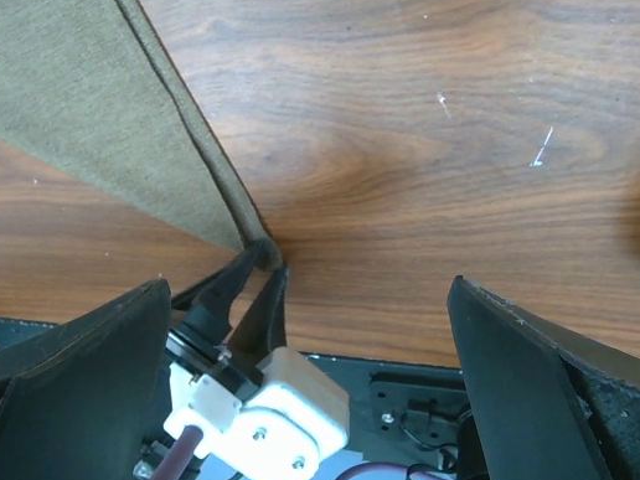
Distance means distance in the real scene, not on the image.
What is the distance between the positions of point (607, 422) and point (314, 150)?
0.816 feet

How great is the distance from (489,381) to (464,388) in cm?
27.2

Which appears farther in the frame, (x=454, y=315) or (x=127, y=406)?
(x=454, y=315)

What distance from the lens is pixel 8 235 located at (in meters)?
0.424

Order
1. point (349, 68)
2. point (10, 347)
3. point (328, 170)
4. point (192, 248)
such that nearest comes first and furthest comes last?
point (10, 347) → point (349, 68) → point (328, 170) → point (192, 248)

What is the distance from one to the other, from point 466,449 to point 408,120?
228 mm

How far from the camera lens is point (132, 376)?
0.387 ft

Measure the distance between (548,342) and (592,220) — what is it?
220 mm

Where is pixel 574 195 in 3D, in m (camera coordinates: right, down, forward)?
(0.143, -0.025, 0.275)

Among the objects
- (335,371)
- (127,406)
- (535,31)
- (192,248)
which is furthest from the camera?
(335,371)

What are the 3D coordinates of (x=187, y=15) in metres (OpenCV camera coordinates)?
(-0.076, -0.129, 0.275)

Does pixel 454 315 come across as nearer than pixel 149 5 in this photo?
Yes

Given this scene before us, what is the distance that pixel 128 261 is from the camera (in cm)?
40.0

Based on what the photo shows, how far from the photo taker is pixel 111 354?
10.6cm

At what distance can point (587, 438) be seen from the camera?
76 mm

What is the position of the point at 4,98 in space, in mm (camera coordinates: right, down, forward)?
(-226, -101, 340)

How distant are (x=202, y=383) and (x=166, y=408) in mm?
63

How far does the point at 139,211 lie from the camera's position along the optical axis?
0.367 meters

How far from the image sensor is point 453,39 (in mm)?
247

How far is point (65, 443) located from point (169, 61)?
0.257m

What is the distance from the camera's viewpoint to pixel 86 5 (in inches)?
11.29

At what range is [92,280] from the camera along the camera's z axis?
1.398 feet

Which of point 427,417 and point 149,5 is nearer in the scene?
point 149,5
